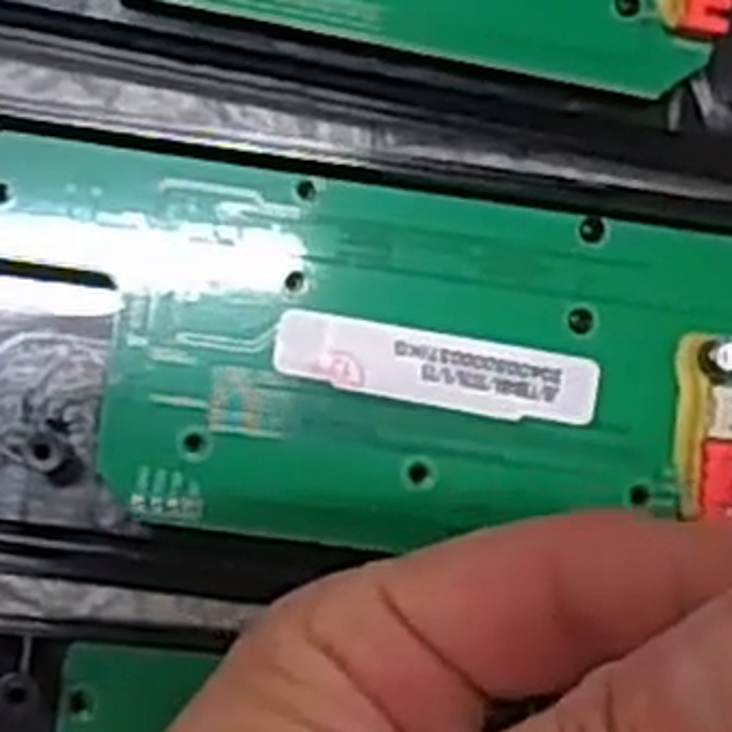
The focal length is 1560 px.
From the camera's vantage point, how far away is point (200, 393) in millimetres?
231

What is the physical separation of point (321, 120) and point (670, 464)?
0.248ft

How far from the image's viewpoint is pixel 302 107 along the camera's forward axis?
0.242 metres

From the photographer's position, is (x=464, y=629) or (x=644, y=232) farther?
(x=644, y=232)

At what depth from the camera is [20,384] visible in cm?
23.5

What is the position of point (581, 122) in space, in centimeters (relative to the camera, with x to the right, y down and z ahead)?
(3.4, -3.8, 24.8)

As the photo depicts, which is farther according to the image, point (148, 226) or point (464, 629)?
point (148, 226)

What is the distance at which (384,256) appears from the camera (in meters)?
0.236

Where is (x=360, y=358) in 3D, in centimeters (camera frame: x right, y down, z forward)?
(-0.1, -0.1, 23.4)

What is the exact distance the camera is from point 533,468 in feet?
0.779

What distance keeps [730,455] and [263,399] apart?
2.77 inches

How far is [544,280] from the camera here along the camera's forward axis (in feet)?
0.786

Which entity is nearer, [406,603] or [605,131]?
[406,603]

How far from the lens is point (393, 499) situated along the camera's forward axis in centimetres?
23.4

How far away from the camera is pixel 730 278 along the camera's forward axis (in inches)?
9.64

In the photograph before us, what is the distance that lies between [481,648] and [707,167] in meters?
0.107

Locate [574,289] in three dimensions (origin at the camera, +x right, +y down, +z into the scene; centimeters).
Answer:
(3.2, -1.2, 24.0)

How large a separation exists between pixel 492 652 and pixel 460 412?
66 mm

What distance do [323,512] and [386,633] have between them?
55 millimetres

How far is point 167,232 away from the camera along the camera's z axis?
0.233 metres
